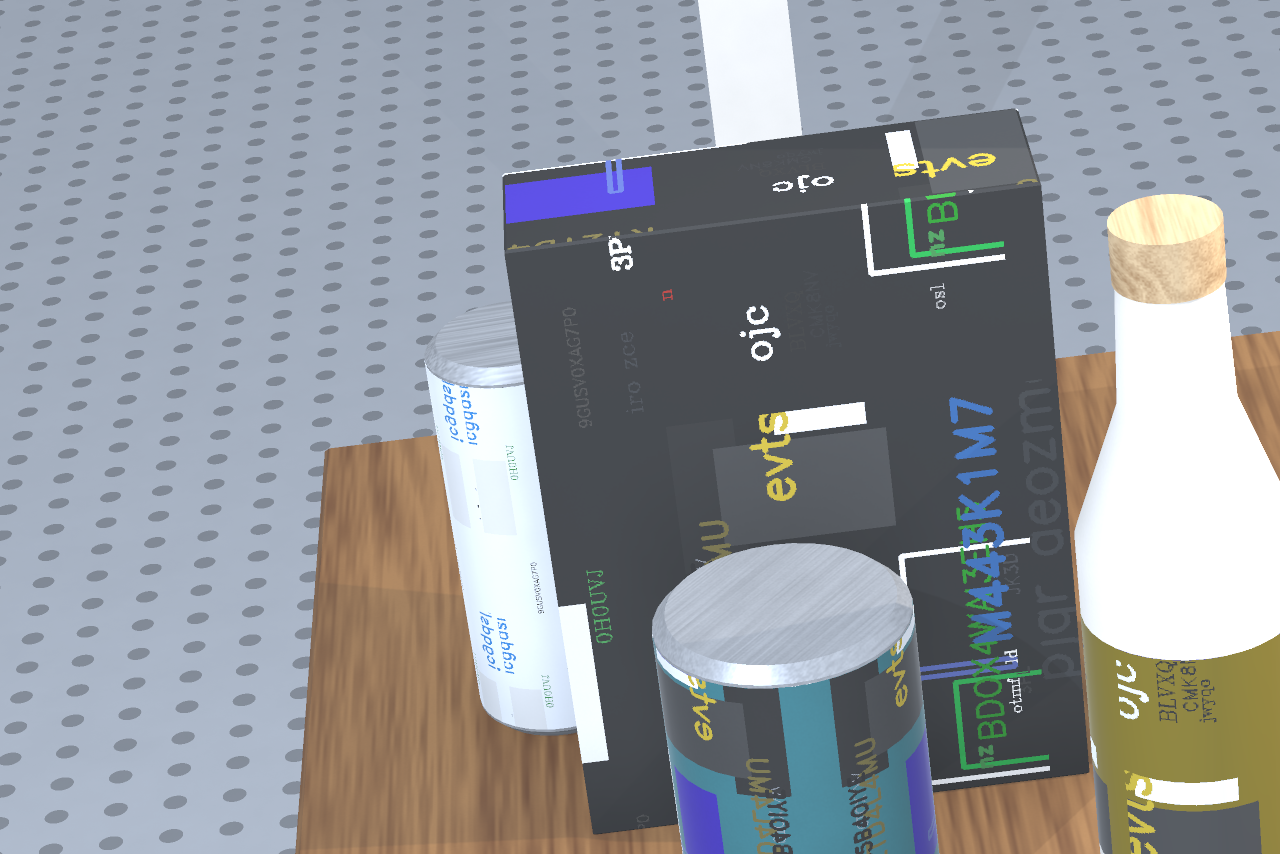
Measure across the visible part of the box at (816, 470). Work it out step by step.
Real size ~ 15.3 cm
Edges: (543, 505), (1061, 439)
Apparent size = sqrt((1061 - 543)**2 + (505 - 439)**2) = 522 px
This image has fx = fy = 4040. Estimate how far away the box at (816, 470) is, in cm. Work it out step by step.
Distance = focal length * real size / apparent size = 4040 * 15.3 / 522 = 118.4 cm
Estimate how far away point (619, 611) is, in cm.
120.6
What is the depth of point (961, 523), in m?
1.20
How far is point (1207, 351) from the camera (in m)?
1.05
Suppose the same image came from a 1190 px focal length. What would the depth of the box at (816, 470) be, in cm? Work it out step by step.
Distance = focal length * real size / apparent size = 1190 * 15.3 / 522 = 34.9 cm
